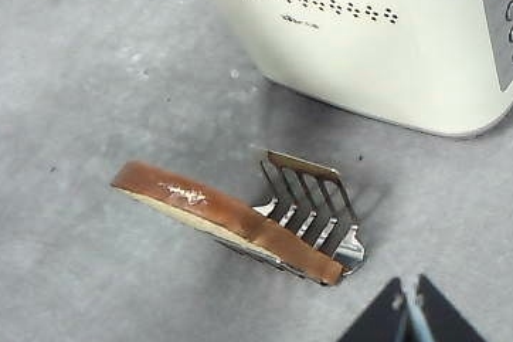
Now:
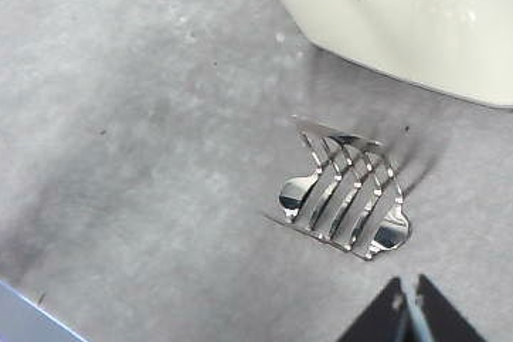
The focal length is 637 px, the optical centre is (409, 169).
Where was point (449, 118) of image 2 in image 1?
[401, 147]
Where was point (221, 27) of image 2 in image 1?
[175, 64]
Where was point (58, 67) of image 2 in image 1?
[7, 105]
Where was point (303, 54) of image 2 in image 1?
[258, 89]
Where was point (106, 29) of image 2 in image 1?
[57, 67]
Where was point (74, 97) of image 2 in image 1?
[23, 134]
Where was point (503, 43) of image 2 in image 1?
[450, 74]
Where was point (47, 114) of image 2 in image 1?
out of view
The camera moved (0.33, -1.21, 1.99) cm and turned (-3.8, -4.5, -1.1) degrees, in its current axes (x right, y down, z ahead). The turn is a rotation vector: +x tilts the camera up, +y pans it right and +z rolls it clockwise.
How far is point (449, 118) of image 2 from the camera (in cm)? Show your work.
In image 1: (401, 147)
Lens distortion: small
Corrected for the turn = (401, 147) rotated by (3.8, 4.5, 1.1) degrees = (452, 105)
Parallax in y = 105 - 118 = -13 px
Pixels from centre = 105 - 169 = -64 px
Depth = (focal length × move down - pixels from centre × move ahead) / parallax = (637 × (-1.21) - (-64) × 1.99) / (-13) = (-770.77 - (-127.36)) / (-13) = -643.41 / (-13) = 49.5 cm
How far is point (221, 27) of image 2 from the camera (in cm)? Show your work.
In image 1: (175, 64)
Lens distortion: small
Corrected for the turn = (175, 64) rotated by (3.8, 4.5, 1.1) degrees = (230, 19)
Parallax in x = 230 - 221 = 9 px, too small to triangulate
Estimated depth ≈ 61.7 cm
